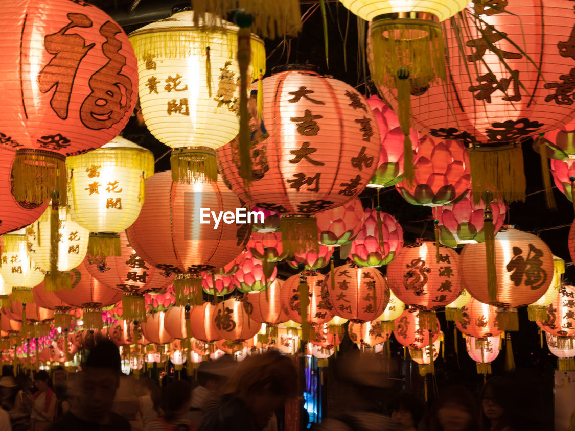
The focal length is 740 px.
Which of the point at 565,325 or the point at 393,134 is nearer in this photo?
the point at 393,134

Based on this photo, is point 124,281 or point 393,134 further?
point 124,281

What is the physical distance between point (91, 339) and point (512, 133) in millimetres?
1626

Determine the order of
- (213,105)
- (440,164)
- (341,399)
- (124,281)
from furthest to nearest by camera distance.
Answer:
(124,281)
(440,164)
(213,105)
(341,399)

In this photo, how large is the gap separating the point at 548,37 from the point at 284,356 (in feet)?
4.32

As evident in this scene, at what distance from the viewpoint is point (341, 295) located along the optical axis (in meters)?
7.17

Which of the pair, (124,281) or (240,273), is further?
(240,273)

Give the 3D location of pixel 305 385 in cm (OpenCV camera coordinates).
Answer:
(47, 434, 1894)

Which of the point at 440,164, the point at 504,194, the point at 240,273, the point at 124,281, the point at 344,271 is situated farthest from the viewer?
the point at 240,273

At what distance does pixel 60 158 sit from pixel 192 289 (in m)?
1.79

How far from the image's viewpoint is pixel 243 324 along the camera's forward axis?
957cm

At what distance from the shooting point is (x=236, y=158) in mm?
3331

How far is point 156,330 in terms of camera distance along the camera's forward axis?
12125 mm

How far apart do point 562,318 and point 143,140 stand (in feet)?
16.5

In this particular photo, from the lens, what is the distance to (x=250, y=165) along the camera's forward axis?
1.35m

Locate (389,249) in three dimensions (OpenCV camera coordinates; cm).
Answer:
(91, 30, 665)

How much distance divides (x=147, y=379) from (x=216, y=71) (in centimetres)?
605

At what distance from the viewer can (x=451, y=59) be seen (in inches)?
93.6

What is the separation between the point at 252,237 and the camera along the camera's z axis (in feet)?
21.9

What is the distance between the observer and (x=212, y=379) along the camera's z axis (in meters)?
3.14

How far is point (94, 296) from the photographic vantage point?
6.42 metres

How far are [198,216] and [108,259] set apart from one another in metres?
1.41

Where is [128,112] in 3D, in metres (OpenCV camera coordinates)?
(-0.61, -0.40, 2.84)
